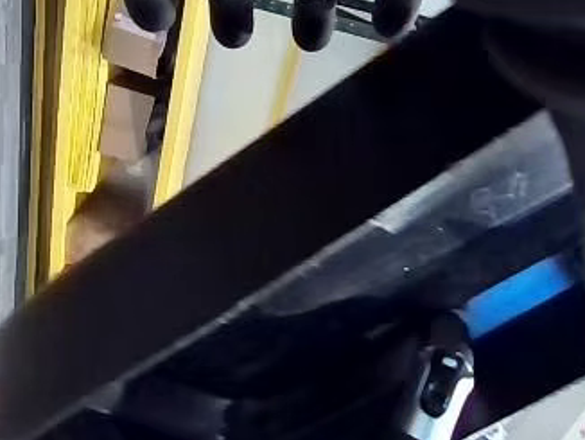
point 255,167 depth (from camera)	13 cm
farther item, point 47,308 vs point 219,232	Point 47,308
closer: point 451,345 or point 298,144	Point 298,144
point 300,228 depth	11 cm
